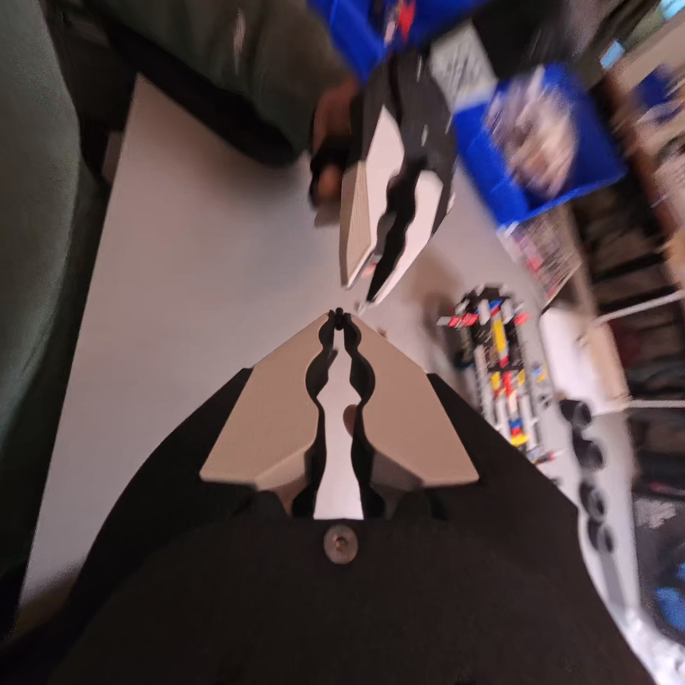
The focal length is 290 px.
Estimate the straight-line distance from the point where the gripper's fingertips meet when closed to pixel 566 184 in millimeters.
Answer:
572

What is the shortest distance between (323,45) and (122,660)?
1.137 ft

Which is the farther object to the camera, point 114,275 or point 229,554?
point 114,275

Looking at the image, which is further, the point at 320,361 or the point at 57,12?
the point at 57,12

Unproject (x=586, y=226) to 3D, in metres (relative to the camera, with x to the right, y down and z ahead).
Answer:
(1.441, -0.688, 1.696)

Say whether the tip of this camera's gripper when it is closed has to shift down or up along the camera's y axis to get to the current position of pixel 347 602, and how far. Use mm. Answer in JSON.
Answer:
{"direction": "down", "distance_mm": 53}

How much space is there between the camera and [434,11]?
0.48 meters

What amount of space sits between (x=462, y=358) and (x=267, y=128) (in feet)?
1.02

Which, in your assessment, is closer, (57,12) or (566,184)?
(57,12)

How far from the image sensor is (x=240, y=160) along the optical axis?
0.889 ft

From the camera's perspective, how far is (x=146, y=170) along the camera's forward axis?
8.97 inches

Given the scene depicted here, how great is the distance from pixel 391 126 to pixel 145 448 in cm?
24.9

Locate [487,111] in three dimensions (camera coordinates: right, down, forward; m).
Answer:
(0.221, -0.352, 0.438)

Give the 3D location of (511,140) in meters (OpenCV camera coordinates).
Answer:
(0.253, -0.302, 0.430)

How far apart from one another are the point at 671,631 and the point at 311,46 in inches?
29.92

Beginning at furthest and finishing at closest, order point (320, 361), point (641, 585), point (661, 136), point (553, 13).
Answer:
point (661, 136) > point (641, 585) > point (553, 13) > point (320, 361)

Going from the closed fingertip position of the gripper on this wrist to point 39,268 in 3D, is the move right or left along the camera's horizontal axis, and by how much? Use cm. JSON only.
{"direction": "left", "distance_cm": 16.8}

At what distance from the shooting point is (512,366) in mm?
305

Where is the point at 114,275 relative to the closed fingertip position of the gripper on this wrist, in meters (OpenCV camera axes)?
(-0.159, -0.032, 0.048)

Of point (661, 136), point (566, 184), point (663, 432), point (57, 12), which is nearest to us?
point (57, 12)

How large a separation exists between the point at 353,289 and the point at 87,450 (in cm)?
23.8

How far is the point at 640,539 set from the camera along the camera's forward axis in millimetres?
422

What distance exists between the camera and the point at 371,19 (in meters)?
0.44

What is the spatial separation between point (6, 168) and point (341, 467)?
0.27m

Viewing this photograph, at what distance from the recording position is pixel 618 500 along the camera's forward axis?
0.44m

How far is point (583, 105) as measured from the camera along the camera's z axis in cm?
52.4

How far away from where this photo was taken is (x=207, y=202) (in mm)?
246
